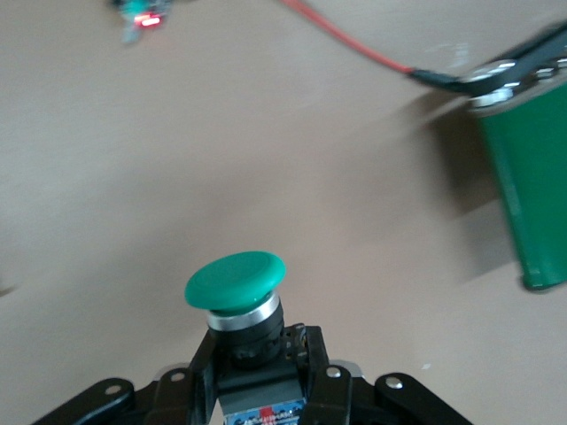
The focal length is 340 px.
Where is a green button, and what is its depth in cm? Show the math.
Location: (236, 281)
Opposite edges: (188, 283), (281, 280)
Span in pixels = √((281 − 188)² + (283 − 280)²) = 93 px
Physical span ≈ 3.6 cm
Depth = focal length × physical span / span in pixels = 340 × 3.6 / 93 = 13.2 cm
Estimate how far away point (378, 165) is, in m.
0.293
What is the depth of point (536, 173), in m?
0.236
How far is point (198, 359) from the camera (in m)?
0.130
